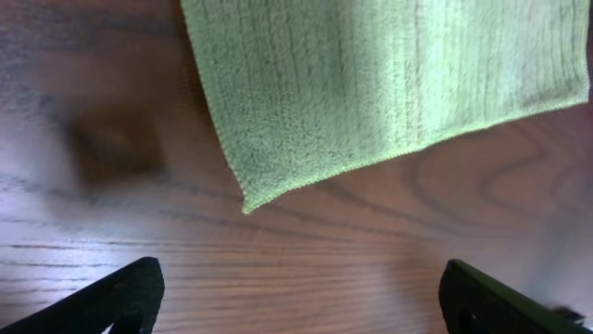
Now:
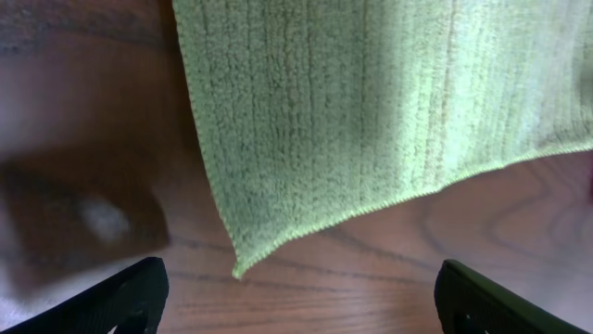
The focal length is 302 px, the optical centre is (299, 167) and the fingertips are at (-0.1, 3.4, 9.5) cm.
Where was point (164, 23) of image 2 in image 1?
[176, 17]
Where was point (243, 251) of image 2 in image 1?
[249, 193]
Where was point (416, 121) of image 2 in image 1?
[394, 86]
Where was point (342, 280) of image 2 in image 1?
[342, 231]
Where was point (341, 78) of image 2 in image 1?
[320, 51]
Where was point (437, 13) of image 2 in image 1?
out of view
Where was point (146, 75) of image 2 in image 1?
[166, 59]
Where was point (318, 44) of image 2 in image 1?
[296, 24]
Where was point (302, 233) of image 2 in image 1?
[300, 184]
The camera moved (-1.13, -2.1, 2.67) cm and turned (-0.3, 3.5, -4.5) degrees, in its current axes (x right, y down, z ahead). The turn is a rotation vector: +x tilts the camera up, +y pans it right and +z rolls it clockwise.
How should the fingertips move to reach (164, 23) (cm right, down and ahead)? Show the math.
Same point in image 1: (176, 17)
Lens distortion: small
With the camera's turn undone = (176, 17) rotated by (0.3, -3.5, 4.5) degrees = (166, 1)
Shift in y = 1 - 23 = -22 px
Pixels from centre = 1 - 167 = -166 px
Depth = (focal length * move down - pixels from centre * move ahead) / shift = (302 * (-2.1) - (-166) * 2.67) / (-22) = (-634.2 - (-443.22)) / (-22) = -190.98 / (-22) = 8.7 cm
Right of the camera = (x - centre x) * depth / focal length = (164 - 299) * 8.7 / 302 = -3.9 cm
Down from the camera = (y - centre y) * depth / focal length = (23 - 167) * 8.7 / 302 = -4.1 cm
From the fingertips = (right, down, depth) - fingertips = (-3.9, -4.1, 8.7) - (-0.1, 3.4, 9.5) = (-3.8, -7.5, -0.8) cm
Would the fingertips close on that exact spot? no
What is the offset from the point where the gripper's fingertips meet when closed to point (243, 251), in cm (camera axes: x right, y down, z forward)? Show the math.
Same point in image 1: (249, 193)
Lens distortion: small
With the camera's turn undone = (249, 193) rotated by (0.3, -3.5, 4.5) degrees = (228, 187)
Shift in y = 187 - 251 = -64 px
Pixels from centre = 187 - 167 = 20 px
Depth = (focal length * move down - pixels from centre * move ahead) / shift = (302 * (-2.1) - 20 * 2.67) / (-64) = (-634.2 - 53.4) / (-64) = -687.6 / (-64) = 10.7 cm
Right of the camera = (x - centre x) * depth / focal length = (243 - 299) * 10.7 / 302 = -2.0 cm
Down from the camera = (y - centre y) * depth / focal length = (251 - 167) * 10.7 / 302 = 3.0 cm
From the fingertips = (right, down, depth) - fingertips = (-2.0, 3.0, 10.7) - (-0.1, 3.4, 9.5) = (-1.9, -0.4, 1.2) cm
Would the fingertips close on that exact spot? maybe
